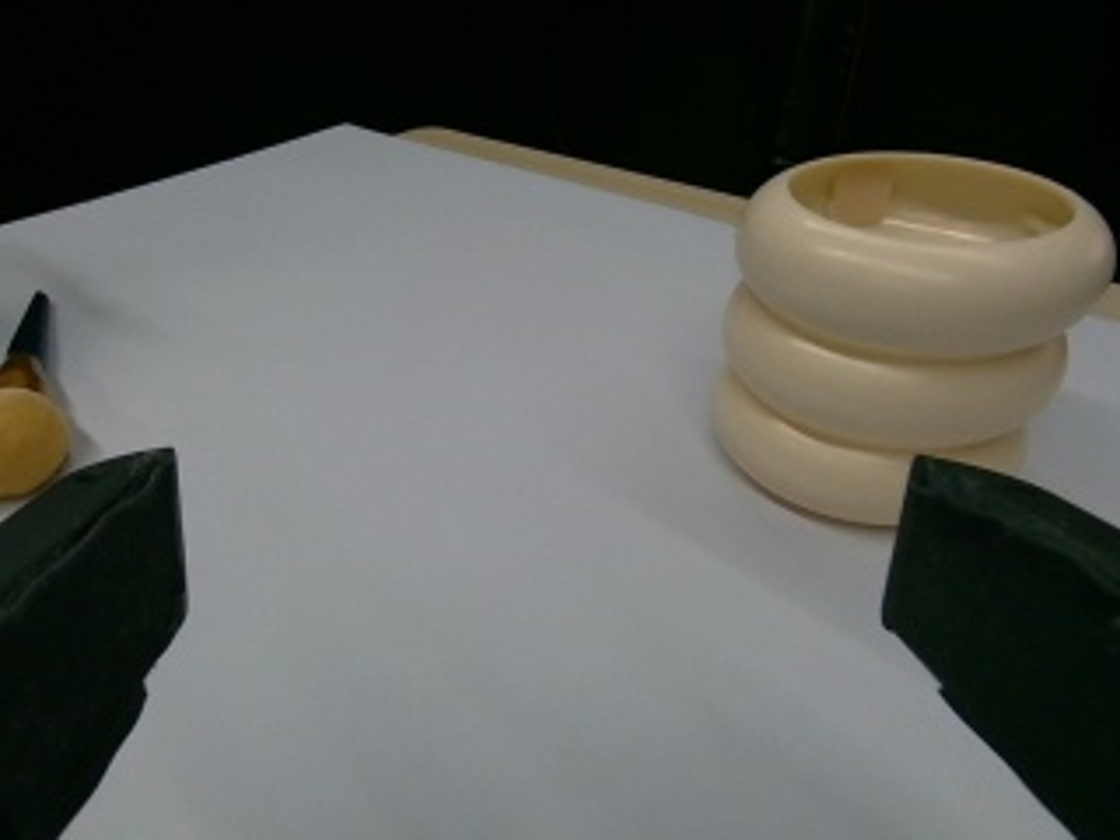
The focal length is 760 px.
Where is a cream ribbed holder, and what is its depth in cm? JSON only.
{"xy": [925, 260], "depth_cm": 20.3}
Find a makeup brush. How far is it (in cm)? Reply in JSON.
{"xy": [8, 432], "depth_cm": 28.5}
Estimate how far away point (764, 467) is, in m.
0.257
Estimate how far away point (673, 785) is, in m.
0.185
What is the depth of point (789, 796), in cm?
18.1
